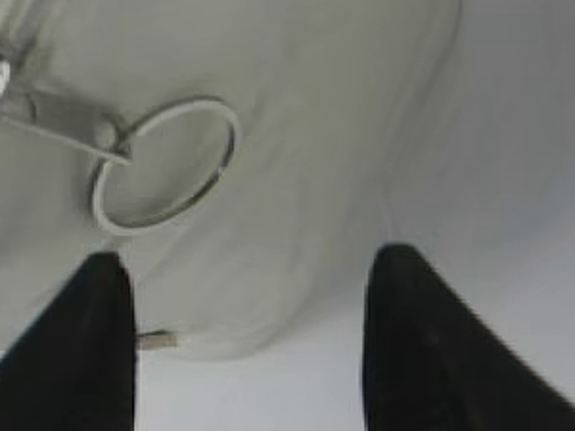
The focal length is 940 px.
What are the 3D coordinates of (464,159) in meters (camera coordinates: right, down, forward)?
(0.041, -0.013, 0.218)

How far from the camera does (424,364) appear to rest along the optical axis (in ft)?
0.302

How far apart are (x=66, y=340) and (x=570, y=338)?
0.445ft

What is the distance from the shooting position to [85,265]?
11.3 cm

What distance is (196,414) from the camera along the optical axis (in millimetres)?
244

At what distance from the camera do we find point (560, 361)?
20.3cm

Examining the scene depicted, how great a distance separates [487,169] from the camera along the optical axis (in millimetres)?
215

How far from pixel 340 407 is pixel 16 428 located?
5.98 inches

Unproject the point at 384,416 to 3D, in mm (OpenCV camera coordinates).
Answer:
(11, 23, 110)

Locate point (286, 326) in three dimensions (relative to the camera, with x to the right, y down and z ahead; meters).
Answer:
(0.000, 0.027, 0.235)

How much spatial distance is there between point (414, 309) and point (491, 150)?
0.121 m

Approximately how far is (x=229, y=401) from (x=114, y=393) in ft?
0.448

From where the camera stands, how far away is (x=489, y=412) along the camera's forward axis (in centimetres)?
8.3

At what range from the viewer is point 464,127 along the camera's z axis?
21.8 centimetres

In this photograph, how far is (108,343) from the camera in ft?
0.333

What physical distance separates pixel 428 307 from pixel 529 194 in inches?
4.57

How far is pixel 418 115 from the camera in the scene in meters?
0.224
